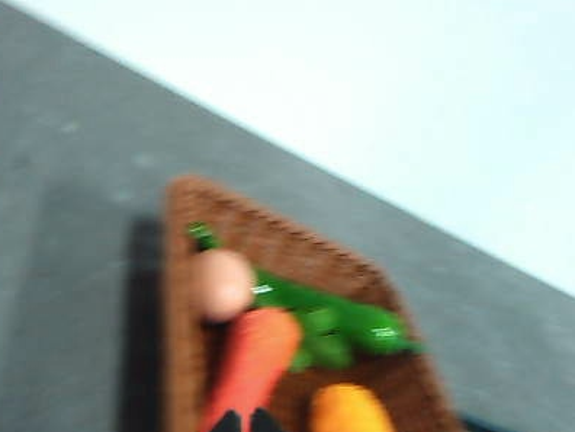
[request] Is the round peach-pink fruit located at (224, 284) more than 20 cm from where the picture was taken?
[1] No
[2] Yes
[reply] [2] Yes
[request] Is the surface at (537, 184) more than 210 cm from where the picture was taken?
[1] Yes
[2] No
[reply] [2] No
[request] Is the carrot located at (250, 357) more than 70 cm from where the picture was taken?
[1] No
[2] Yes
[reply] [1] No
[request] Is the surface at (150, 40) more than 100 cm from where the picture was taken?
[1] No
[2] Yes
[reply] [1] No
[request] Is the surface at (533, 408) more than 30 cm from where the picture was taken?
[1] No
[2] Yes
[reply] [2] Yes
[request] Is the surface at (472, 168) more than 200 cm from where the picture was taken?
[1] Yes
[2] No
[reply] [2] No
